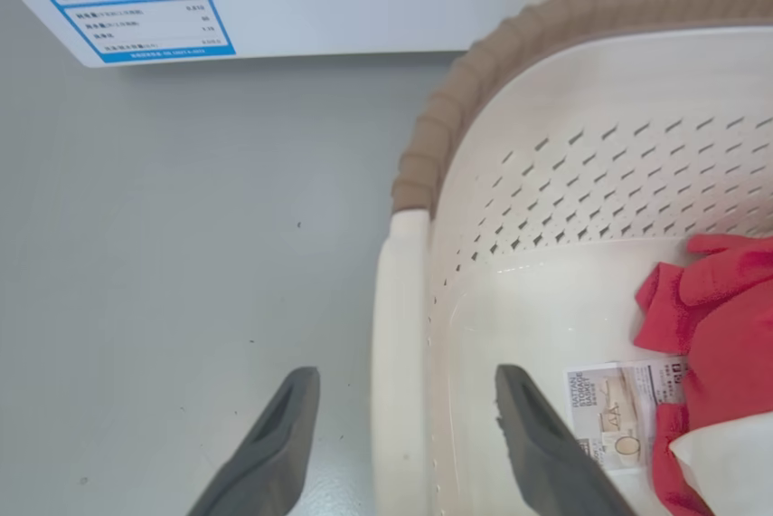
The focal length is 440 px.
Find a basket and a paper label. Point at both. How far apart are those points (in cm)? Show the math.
Basket: pixel (639, 123), depth ≈ 15.5 cm
Paper label: pixel (616, 390), depth ≈ 23.5 cm
Offset in the image plane ≈ 11.4 cm
Depth offset = 23.5 − 15.5 = 8.0 cm
Straight-line distance = √(offset in the image plane² + depth offset²) = √(11.4² + 8.0²) = 13.9 cm
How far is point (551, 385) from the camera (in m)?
0.23
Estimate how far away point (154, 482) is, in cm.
22.2
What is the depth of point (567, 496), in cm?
6.9
